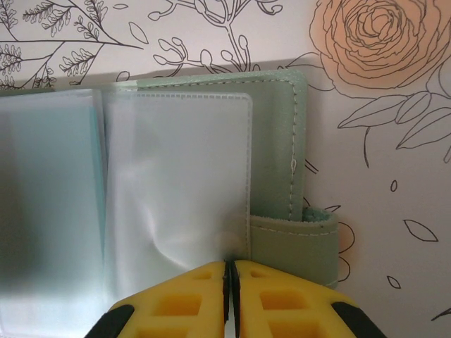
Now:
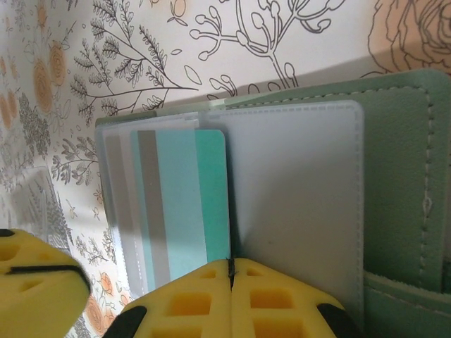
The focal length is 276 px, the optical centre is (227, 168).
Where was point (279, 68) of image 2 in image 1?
[233, 39]
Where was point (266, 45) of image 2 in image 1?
[223, 17]
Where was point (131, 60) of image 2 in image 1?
[53, 4]
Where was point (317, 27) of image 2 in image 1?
[271, 9]
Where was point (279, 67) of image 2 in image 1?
[234, 38]
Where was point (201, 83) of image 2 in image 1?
[147, 42]
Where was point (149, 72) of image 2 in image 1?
[80, 22]
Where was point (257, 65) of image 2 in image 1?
[212, 33]
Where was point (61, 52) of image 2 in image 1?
out of view
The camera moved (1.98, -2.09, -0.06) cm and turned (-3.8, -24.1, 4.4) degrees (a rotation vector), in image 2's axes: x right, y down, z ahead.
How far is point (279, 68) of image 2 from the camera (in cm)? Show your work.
Same point in image 1: (233, 39)
Lens distortion: small
Corrected for the turn = (233, 39) rotated by (3.8, 24.1, -4.4) degrees = (347, -4)
Parallax in y = -4 - 68 = -72 px
Pixels from centre = -4 - 168 = -172 px
Depth = (focal length × move down - pixels from centre × move ahead) / parallax = (276 × (-2.09) - (-172) × (-0.06)) / (-72) = (-576.84 - 10.32) / (-72) = -587.16 / (-72) = 8.2 cm
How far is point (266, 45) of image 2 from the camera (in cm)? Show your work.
Same point in image 1: (223, 17)
Lens distortion: small
Corrected for the turn = (223, 17) rotated by (3.8, 24.1, -4.4) degrees = (334, -25)
Parallax in y = -25 - 45 = -70 px
Pixels from centre = -25 - 168 = -193 px
Depth = (focal length × move down - pixels from centre × move ahead) / parallax = (276 × (-2.09) - (-193) × (-0.06)) / (-70) = (-576.84 - 11.58) / (-70) = -588.42 / (-70) = 8.4 cm
